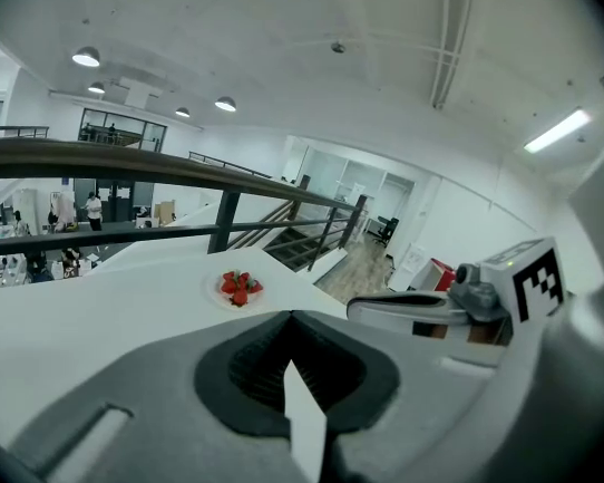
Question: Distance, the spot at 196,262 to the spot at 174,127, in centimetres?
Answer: Approximately 801.5 centimetres.

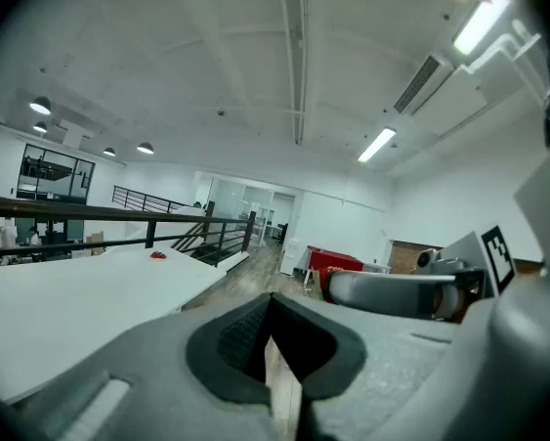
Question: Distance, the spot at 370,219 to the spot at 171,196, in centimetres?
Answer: Approximately 686.4 centimetres.

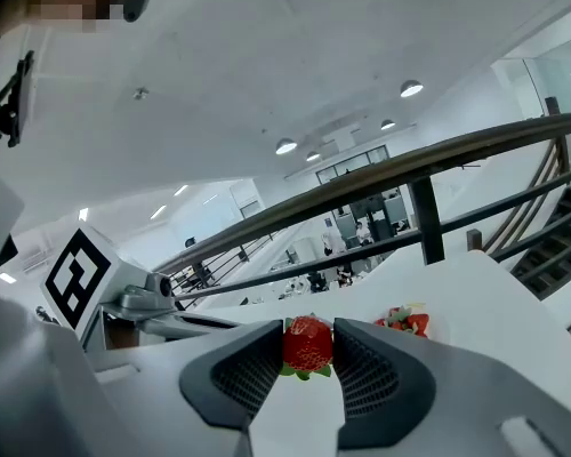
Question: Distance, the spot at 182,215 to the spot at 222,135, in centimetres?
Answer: Approximately 427.2 centimetres.

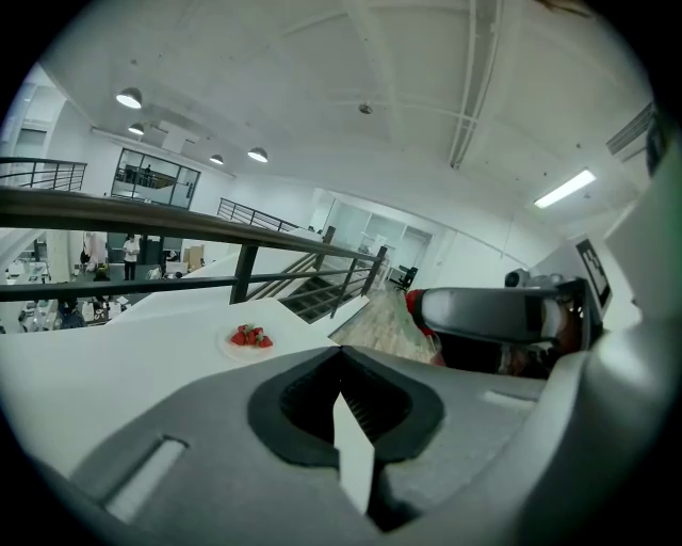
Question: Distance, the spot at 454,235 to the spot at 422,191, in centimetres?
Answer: Approximately 116.9 centimetres.

